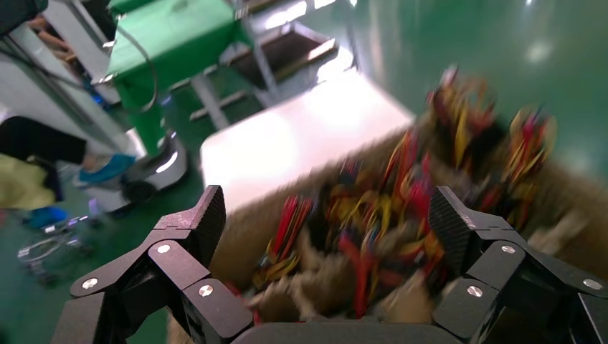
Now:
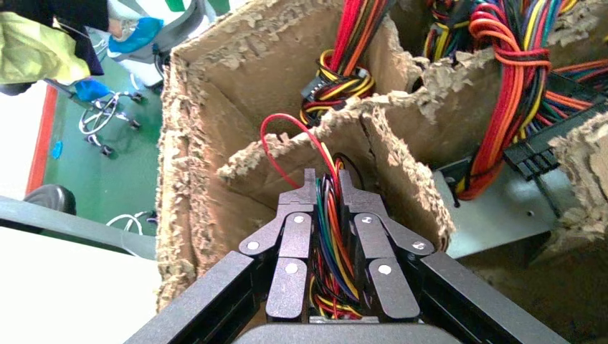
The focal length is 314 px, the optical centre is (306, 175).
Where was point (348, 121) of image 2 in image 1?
[279, 295]
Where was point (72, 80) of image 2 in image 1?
[33, 208]
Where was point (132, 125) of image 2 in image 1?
[81, 251]
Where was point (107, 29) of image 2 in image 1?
[80, 163]
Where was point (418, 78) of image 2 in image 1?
[319, 264]
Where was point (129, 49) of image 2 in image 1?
[97, 180]
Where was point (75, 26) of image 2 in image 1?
[50, 161]
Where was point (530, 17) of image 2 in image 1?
[363, 241]
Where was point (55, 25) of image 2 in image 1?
[30, 159]
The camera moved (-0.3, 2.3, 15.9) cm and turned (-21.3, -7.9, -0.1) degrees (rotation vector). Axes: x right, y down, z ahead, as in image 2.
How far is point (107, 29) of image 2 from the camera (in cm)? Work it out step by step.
Same point in image 1: (80, 163)
Lens distortion: small
Without the rotation = (80, 163) rotated by (21.3, 7.9, 0.1) degrees = (125, 45)
Shift in x = 125 - 107 = 18 px
Pixels from centre = 125 - 306 = -181 px
Depth = (focal length · move right - pixels from centre · move ahead) / shift = (314 · (-0.3) - (-181) · 15.9) / 18 = (-94.2 - (-2877.9)) / 18 = 2783.7 / 18 = 154.6 cm
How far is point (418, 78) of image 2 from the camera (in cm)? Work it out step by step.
Same point in image 1: (319, 264)
Lens distortion: small
Without the rotation = (319, 264) rotated by (21.3, 7.9, 0.1) degrees = (362, 145)
Shift in y = 145 - 78 = 67 px
Pixels from centre = 145 - 175 = -30 px
Depth = (focal length · move down - pixels from centre · move ahead) / shift = (314 · 2.3 - (-30) · 15.9) / 67 = (722.2 - (-477)) / 67 = 1199.2 / 67 = 17.9 cm
